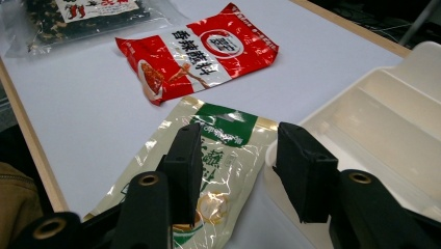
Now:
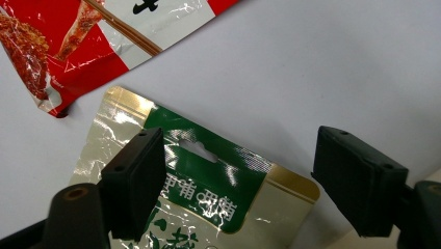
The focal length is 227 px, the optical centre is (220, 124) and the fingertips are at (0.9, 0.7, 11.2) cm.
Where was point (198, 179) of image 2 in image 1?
[224, 128]
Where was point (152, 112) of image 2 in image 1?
[203, 105]
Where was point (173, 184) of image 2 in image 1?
[212, 130]
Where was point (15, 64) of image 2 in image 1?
[149, 81]
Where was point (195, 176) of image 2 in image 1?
[223, 127]
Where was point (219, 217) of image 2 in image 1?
[235, 143]
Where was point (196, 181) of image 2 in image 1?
[223, 129]
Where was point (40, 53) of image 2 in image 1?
[160, 79]
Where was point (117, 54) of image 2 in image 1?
[191, 84]
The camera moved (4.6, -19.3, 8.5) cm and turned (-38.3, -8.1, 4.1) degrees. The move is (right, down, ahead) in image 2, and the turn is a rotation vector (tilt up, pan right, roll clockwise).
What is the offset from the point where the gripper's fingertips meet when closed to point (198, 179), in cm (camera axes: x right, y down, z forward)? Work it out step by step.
Match in image 1: (224, 128)
Lens distortion: small
Without the rotation = (224, 128) rotated by (38.3, 8.1, -4.1) degrees = (257, -52)
Parallax in y = -52 − 179 = -231 px
Pixels from centre = -52 − 124 = -176 px
Depth = (focal length × move down − pixels from centre × move ahead) ÷ parallax = (227 × (-19.3) − (-176) × 8.5) ÷ (-231) = (-4381.1 − (-1496)) ÷ (-231) = -2885.1 ÷ (-231) = 12.5 cm
Right of the camera = (x − centre x) × depth ÷ focal length = (198 − 220) × 12.5 ÷ 227 = -1.2 cm
Down from the camera = (y − centre y) × depth ÷ focal length = (179 − 124) × 12.5 ÷ 227 = 3.0 cm
Offset = (right, down, depth) − fingertips = (-1.2, 3.0, 12.5) − (0.9, 0.7, 11.2) = (-2.1, 2.3, 1.3) cm
Is that point where the fingertips would close? no
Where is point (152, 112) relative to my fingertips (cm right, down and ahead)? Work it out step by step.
Match in image 1: (203, 105)
Lens distortion: small
Without the rotation = (203, 105) rotated by (38.3, 8.1, -4.1) degrees = (227, -88)
Parallax in y = -88 − 112 = -200 px
Pixels from centre = -88 − 124 = -212 px
Depth = (focal length × move down − pixels from centre × move ahead) ÷ parallax = (227 × (-19.3) − (-212) × 8.5) ÷ (-200) = (-4381.1 − (-1802)) ÷ (-200) = -2579.1 ÷ (-200) = 12.9 cm
Right of the camera = (x − centre x) × depth ÷ focal length = (152 − 220) × 12.9 ÷ 227 = -3.9 cm
Down from the camera = (y − centre y) × depth ÷ focal length = (112 − 124) × 12.9 ÷ 227 = -0.7 cm
Offset = (right, down, depth) − fingertips = (-3.9, -0.7, 12.9) − (0.9, 0.7, 11.2) = (-4.8, -1.4, 1.7) cm
Is that point where the fingertips would close? no
